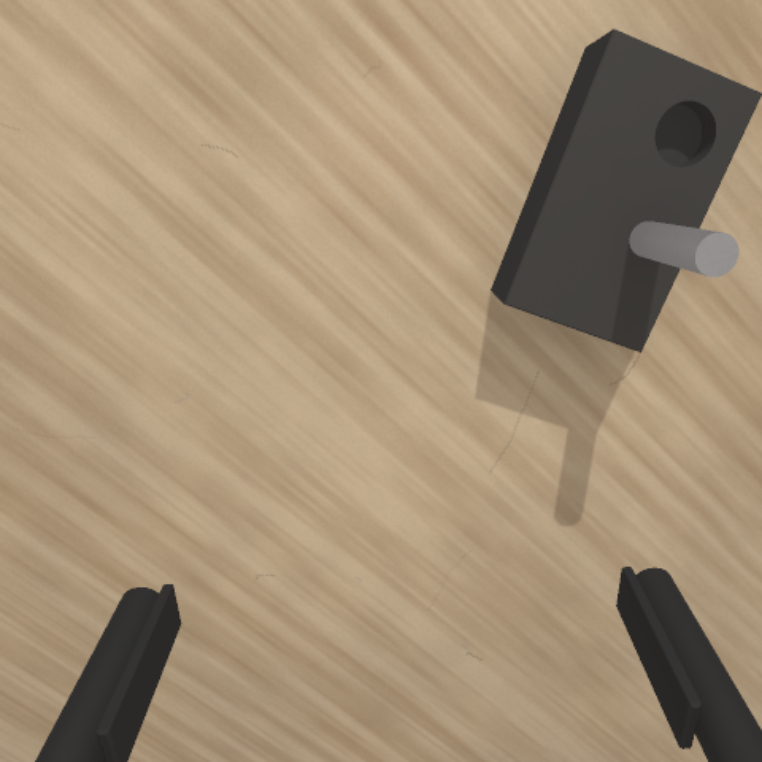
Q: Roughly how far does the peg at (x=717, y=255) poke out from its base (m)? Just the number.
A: 0.038
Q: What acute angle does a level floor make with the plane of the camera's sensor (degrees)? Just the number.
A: 17
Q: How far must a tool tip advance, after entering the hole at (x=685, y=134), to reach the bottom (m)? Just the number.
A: 0.008
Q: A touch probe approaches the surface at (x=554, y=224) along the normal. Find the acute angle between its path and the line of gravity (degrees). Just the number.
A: 0
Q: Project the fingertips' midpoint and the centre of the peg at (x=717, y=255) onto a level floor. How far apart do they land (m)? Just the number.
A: 0.089
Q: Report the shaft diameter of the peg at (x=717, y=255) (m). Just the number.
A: 0.010
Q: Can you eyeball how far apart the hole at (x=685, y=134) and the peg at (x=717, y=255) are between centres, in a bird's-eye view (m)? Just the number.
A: 0.028
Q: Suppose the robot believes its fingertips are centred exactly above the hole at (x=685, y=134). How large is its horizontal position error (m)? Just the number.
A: 0.113
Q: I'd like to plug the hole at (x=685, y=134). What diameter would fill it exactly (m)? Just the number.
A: 0.016
